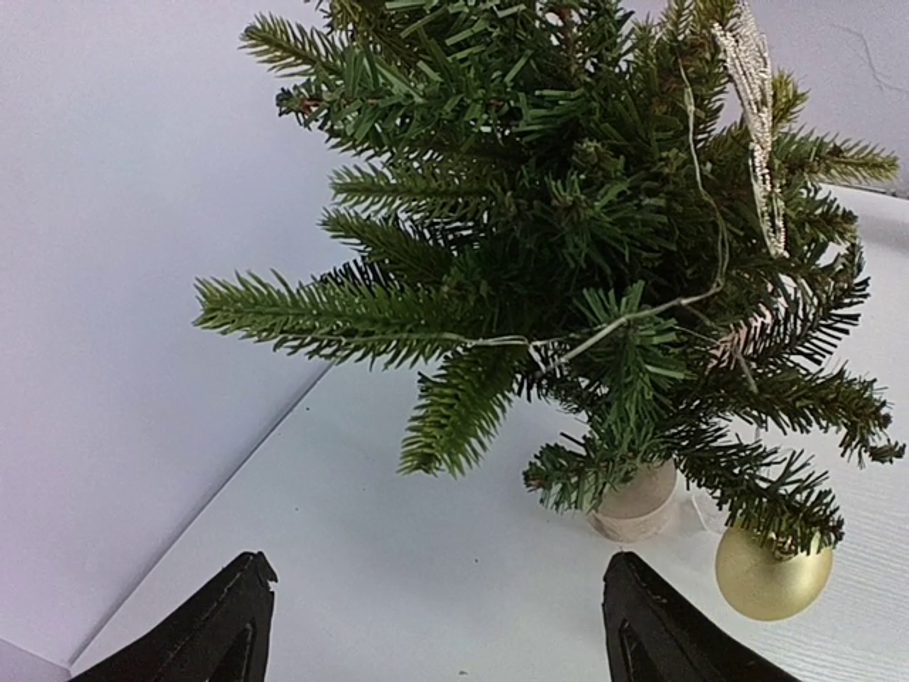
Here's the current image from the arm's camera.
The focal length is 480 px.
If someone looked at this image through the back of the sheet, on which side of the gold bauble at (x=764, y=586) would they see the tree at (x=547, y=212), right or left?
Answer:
right
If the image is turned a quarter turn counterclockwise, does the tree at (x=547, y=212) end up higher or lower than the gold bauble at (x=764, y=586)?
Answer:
lower
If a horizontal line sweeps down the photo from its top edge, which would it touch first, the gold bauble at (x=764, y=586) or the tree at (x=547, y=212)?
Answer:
the tree
